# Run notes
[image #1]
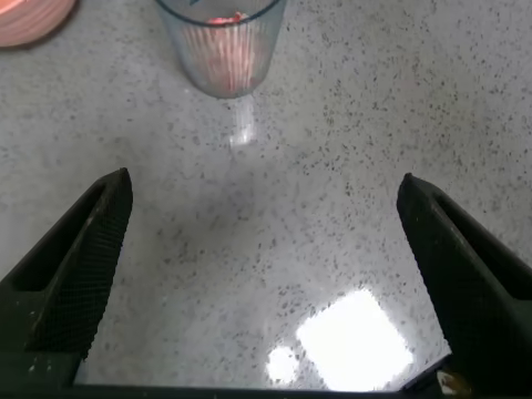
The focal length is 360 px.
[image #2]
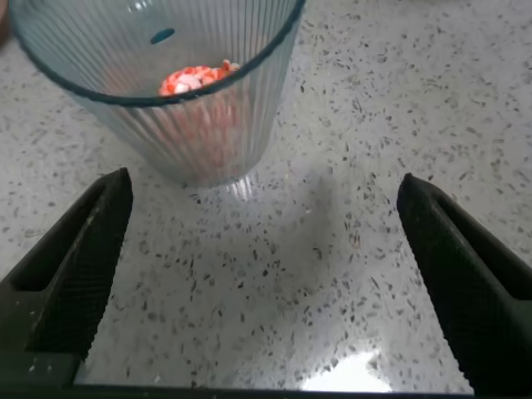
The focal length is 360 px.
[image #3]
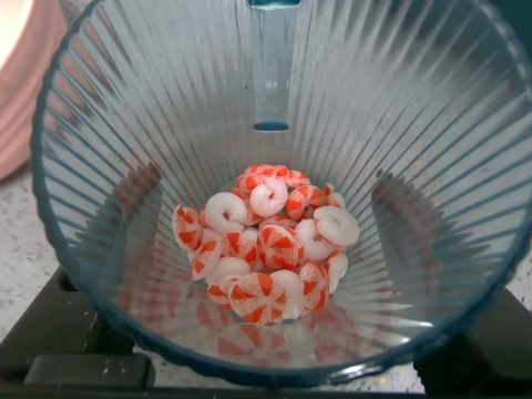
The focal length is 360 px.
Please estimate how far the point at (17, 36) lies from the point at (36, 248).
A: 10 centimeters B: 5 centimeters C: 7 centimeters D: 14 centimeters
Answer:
A: 10 centimeters
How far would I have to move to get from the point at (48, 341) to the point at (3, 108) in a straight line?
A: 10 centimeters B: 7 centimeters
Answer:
A: 10 centimeters
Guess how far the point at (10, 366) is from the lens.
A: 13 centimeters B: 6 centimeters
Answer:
B: 6 centimeters
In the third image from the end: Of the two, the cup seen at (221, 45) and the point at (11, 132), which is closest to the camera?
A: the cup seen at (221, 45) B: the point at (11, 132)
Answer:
A: the cup seen at (221, 45)
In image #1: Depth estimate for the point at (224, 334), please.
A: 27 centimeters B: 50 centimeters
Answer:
A: 27 centimeters
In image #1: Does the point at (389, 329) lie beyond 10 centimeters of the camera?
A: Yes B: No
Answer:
A: Yes
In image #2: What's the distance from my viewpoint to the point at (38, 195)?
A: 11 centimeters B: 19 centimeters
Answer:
B: 19 centimeters
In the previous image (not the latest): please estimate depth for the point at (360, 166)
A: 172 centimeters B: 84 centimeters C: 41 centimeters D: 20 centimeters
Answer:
D: 20 centimeters
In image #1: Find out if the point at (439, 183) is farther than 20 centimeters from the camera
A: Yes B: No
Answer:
A: Yes
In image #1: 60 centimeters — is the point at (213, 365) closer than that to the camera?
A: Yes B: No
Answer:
A: Yes
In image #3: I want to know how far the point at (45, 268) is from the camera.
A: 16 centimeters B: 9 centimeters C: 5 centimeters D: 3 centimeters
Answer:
A: 16 centimeters
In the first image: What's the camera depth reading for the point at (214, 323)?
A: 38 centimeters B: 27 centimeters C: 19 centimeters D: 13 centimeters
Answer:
B: 27 centimeters
